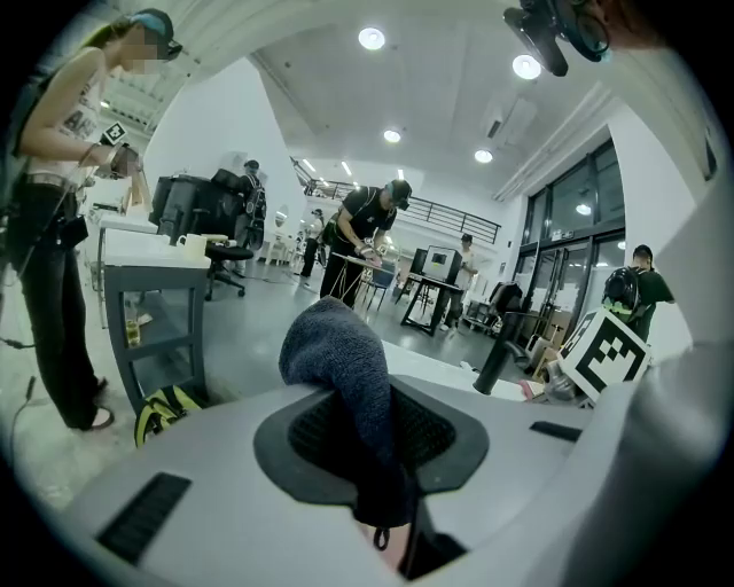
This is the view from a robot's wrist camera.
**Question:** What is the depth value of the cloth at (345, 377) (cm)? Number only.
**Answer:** 9

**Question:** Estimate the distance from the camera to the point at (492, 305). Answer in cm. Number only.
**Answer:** 413

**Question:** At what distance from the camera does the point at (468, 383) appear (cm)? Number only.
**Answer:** 32

